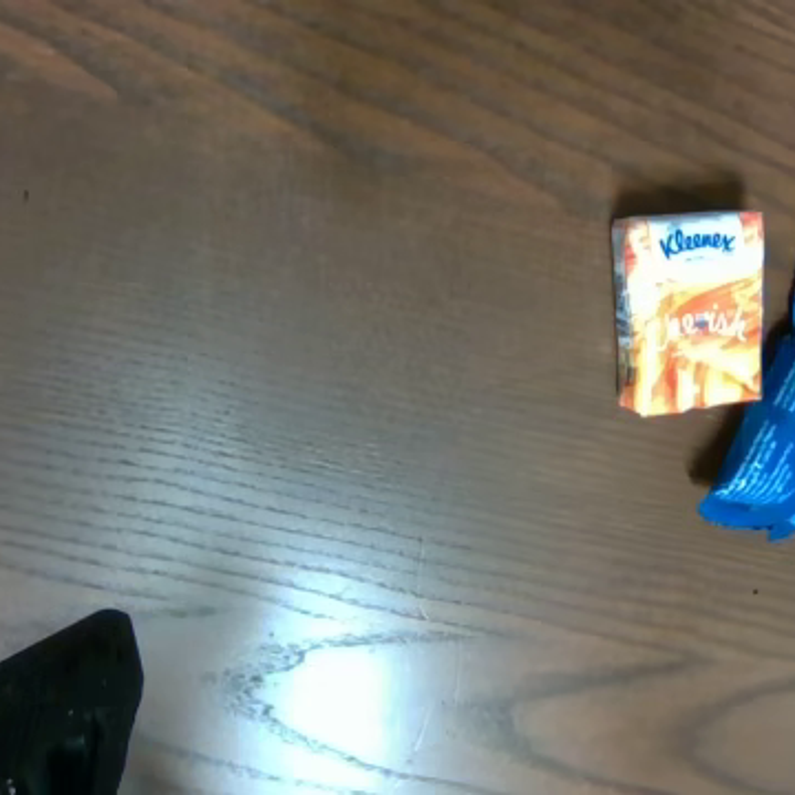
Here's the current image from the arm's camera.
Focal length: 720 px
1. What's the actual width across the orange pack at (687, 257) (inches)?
2.2 in wide.
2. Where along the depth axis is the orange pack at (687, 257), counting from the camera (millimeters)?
It's about 259 mm away.
